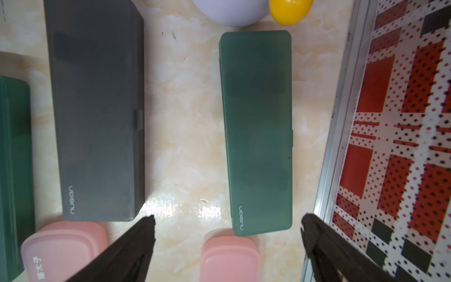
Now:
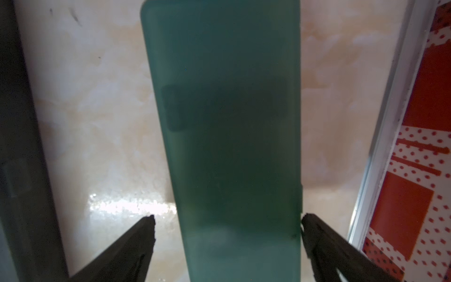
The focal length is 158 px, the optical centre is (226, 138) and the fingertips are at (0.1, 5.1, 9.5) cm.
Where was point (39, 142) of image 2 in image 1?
[143, 105]
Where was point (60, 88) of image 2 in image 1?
[160, 74]
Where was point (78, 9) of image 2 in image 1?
[176, 33]
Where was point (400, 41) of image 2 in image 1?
[344, 58]
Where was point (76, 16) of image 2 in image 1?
[175, 36]
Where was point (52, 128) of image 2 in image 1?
[151, 97]
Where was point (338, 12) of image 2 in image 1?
[311, 41]
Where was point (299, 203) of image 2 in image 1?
[291, 140]
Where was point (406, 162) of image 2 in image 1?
[359, 135]
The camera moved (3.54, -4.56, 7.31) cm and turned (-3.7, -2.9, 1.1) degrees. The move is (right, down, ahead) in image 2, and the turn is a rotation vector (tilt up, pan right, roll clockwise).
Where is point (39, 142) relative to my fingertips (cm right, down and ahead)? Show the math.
Match in image 1: (143, 105)
Lens distortion: small
Corrected for the turn = (143, 105) rotated by (3.7, 2.9, -1.1) degrees = (151, 97)
Shift in x = 151 - 39 = 112 px
Pixels from centre = 151 - 226 = -75 px
Depth = (focal length * move right - pixels from centre * move ahead) / shift = (158 * 3.54 - (-75) * 7.31) / 112 = (559.32 - (-548.25)) / 112 = 1107.57 / 112 = 9.9 cm
Right of the camera = (x - centre x) * depth / focal length = (39 - 226) * 9.9 / 158 = -11.7 cm
Down from the camera = (y - centre y) * depth / focal length = (142 - 138) * 9.9 / 158 = 0.3 cm
From the fingertips = (right, down, depth) - fingertips = (-11.7, 0.3, 9.9) - (0.1, 5.1, 9.5) = (-11.8, -4.8, 0.4) cm
If I closed now, would that point be between the fingertips? no
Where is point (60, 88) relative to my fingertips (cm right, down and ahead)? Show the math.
Match in image 1: (160, 74)
Lens distortion: small
Corrected for the turn = (160, 74) rotated by (3.7, 2.9, -1.1) degrees = (166, 64)
Shift in x = 166 - 60 = 106 px
Pixels from centre = 166 - 226 = -60 px
Depth = (focal length * move right - pixels from centre * move ahead) / shift = (158 * 3.54 - (-60) * 7.31) / 106 = (559.32 - (-438.6)) / 106 = 997.92 / 106 = 9.4 cm
Right of the camera ≈ -9.9 cm
Down from the camera ≈ -2.8 cm
From the fingertips = (right, down, depth) - fingertips = (-9.9, -2.8, 9.4) - (0.1, 5.1, 9.5) = (-10.0, -7.9, -0.1) cm
If I closed now, would that point be between the fingertips? no
